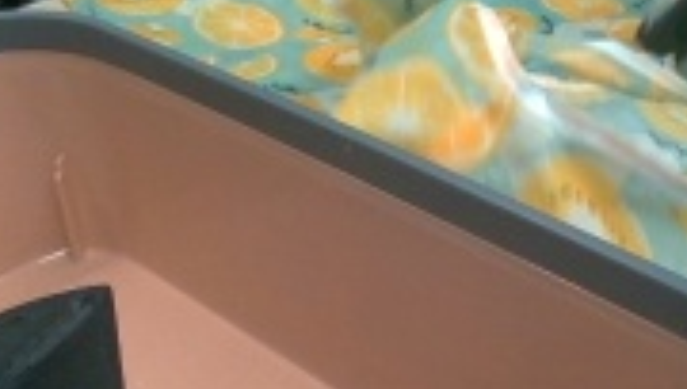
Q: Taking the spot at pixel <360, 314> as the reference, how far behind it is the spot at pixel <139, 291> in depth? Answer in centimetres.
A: 6.2 centimetres
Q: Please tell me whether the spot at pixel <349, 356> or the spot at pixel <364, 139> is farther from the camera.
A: the spot at pixel <349, 356>
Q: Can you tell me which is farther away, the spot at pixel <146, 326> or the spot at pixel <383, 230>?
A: the spot at pixel <146, 326>
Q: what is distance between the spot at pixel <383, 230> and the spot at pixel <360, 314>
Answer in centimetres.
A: 3.0 centimetres
